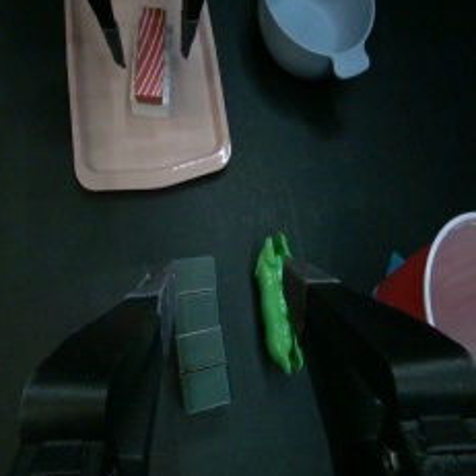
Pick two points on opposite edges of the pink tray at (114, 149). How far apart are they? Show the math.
Actual size ≈ 14.9 cm
Edges: (71, 85), (217, 76)
Size in the image = √((217 - 71)² + (85 - 76)²) = 146 px
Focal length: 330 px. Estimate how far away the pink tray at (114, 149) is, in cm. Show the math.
Depth = focal length × actual size / size in the image = 330 × 14.9 / 146 = 33.7 cm
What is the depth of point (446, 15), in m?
0.435
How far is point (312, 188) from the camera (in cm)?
34.3
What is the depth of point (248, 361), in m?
0.294
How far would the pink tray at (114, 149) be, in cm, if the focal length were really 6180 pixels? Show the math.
Depth = focal length × actual size / size in the image = 6180 × 14.9 / 146 = 630.7 cm
